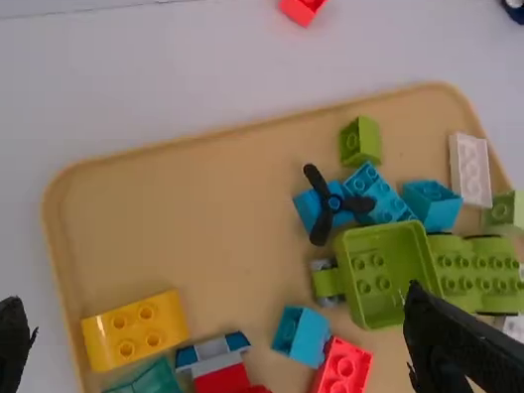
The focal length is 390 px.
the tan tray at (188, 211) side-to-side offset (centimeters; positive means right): -2
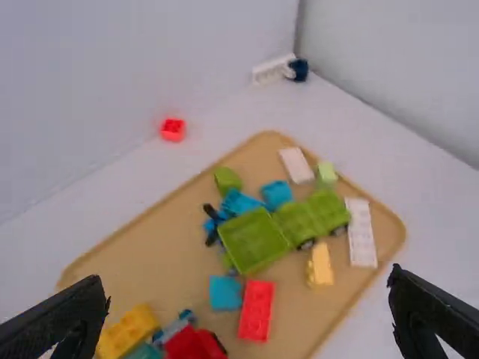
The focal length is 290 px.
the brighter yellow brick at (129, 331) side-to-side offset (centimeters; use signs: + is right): -12
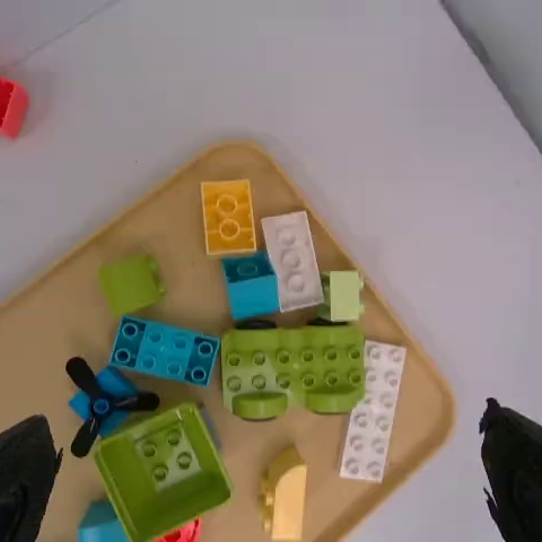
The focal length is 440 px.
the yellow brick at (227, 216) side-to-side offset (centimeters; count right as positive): -3
